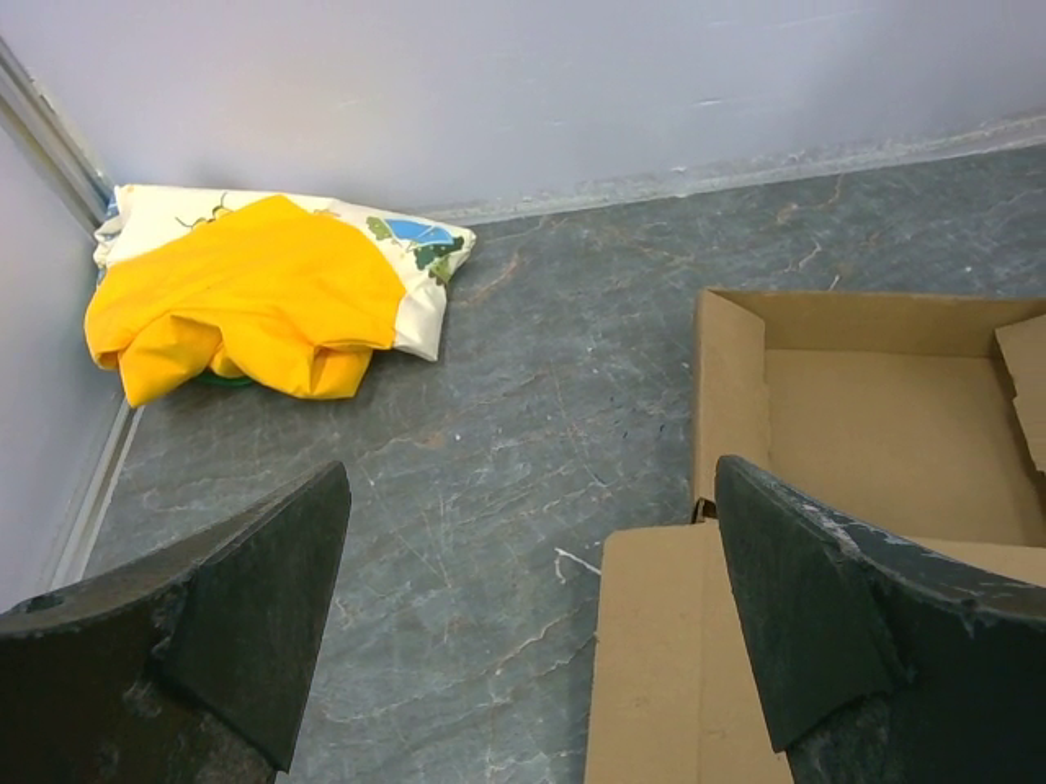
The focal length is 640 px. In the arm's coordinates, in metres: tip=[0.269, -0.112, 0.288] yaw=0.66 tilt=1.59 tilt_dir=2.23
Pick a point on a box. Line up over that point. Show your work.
Box: at (885, 404)
Where the gripper would land: (568, 741)
Gap right in the picture ≈ 0.245 m
Gap up in the picture ≈ 0.213 m
Picture right, in the arm's axes = (cos(yaw), sin(yaw)) = (cos(0.66), sin(0.66)) = (0.790, 0.613)
Picture up, in the arm's axes = (-sin(yaw), cos(yaw)) = (-0.613, 0.790)
Move = gap right · picture right + gap up · picture up = 0.245 · (0.790, 0.613) + 0.213 · (-0.613, 0.790) = (0.063, 0.318) m
Goal = tip + move = (0.269, -0.112) + (0.063, 0.318) = (0.332, 0.206) m
Length of the move = √(0.063² + 0.318²) = 0.324 m
Lined up to begin with (within 0.02 m)? 0.324 ≥ 0.02, so no
